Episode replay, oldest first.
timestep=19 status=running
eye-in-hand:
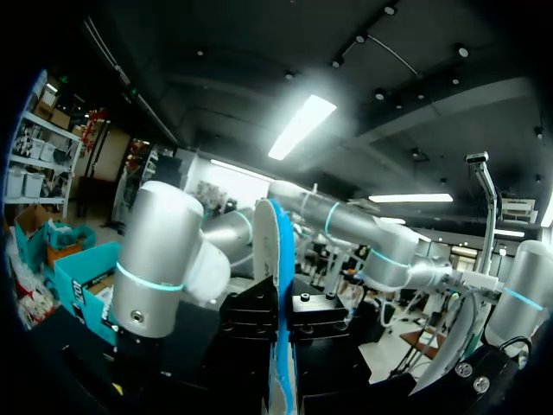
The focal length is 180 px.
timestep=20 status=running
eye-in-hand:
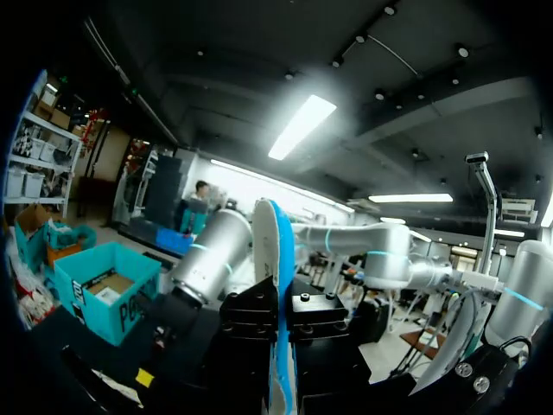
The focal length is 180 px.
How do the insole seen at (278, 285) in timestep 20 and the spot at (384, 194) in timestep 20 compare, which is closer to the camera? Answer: insole seen at (278, 285) in timestep 20
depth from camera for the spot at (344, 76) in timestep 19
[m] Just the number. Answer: 1.57
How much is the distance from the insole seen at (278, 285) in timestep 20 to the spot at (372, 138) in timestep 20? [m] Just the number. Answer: 2.59
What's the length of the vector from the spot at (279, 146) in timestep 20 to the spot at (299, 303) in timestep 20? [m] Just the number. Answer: 2.96
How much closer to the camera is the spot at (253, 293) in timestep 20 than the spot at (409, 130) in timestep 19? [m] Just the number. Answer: 1.85
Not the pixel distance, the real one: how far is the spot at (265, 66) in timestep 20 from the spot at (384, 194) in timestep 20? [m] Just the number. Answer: 3.78
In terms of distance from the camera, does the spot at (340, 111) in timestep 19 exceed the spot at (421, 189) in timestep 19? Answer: No.
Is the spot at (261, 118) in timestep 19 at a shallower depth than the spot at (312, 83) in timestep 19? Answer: No.
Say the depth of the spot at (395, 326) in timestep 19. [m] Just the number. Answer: 2.10
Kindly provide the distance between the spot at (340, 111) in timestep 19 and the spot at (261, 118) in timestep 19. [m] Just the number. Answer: 1.40
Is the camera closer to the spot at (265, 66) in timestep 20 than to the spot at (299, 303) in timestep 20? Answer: No.
